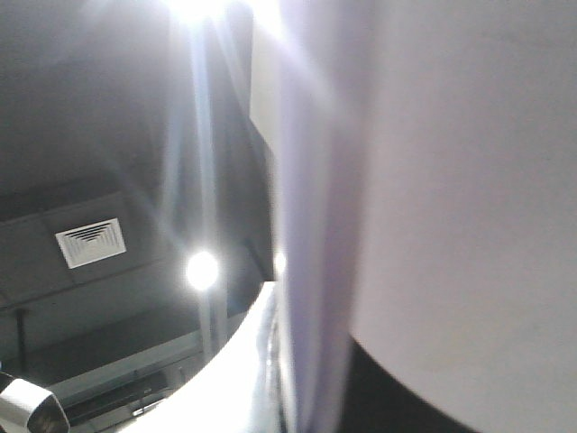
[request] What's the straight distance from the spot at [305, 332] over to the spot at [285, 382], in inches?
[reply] 0.5 inches
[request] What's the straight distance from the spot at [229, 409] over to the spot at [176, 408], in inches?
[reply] 0.4 inches
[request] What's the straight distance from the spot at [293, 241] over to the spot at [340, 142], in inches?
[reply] 4.1 inches
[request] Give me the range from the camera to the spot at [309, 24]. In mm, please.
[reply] 196 millimetres
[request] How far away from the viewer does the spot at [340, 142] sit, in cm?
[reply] 18.3 centimetres
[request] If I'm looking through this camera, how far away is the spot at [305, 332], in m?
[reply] 0.076 metres
